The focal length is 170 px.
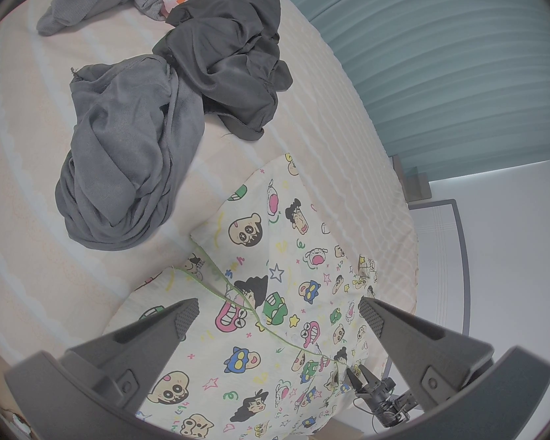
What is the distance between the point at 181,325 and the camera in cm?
7.7

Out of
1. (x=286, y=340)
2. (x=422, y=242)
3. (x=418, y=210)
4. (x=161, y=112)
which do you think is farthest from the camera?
(x=418, y=210)

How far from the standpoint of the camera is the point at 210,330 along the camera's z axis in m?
0.165

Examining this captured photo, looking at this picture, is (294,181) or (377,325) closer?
(377,325)

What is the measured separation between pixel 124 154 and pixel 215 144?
0.132 meters

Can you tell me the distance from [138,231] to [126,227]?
0.015 meters

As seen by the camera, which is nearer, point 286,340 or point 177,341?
point 177,341

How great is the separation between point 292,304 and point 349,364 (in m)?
0.342

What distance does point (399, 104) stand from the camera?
0.957 metres

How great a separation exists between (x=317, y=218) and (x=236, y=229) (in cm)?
16.9

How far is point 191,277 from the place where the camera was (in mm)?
162

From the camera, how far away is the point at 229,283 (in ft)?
0.619

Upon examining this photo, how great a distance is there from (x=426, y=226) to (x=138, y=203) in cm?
162.0

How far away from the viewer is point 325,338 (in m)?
0.308

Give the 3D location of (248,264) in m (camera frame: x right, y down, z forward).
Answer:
(-0.033, 0.055, 0.206)

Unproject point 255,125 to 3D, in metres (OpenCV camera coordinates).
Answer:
(-0.026, -0.124, 0.205)

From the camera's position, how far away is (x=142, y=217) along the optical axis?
0.121 m

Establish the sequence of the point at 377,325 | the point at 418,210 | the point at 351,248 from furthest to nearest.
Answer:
the point at 418,210 → the point at 351,248 → the point at 377,325

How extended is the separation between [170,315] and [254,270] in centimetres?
14.6

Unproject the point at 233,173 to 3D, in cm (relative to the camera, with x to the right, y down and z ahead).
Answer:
(-5.6, -6.1, 22.0)

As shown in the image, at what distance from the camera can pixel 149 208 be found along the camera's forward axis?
12.5cm

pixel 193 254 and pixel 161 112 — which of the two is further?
pixel 193 254

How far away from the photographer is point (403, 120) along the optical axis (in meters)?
1.042
